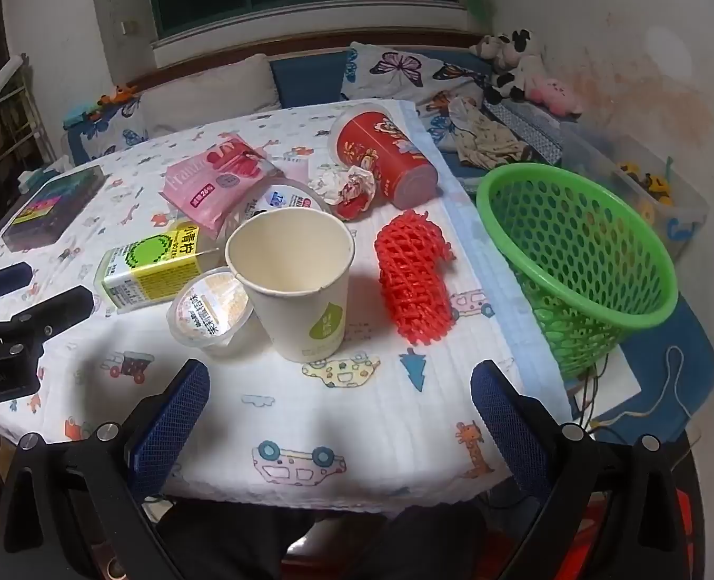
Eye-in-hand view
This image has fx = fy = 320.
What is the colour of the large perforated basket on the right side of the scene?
The perforated basket is green.
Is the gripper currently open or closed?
The gripper is open.
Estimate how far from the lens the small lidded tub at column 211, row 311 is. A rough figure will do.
Approx. 0.21 meters.
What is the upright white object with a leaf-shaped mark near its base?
A paper cup
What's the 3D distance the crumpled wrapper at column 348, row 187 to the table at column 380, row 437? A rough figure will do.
Approx. 0.21 meters.
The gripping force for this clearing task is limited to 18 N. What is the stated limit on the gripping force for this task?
18 N
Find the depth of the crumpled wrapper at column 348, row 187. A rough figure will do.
Approx. 0.29 meters.
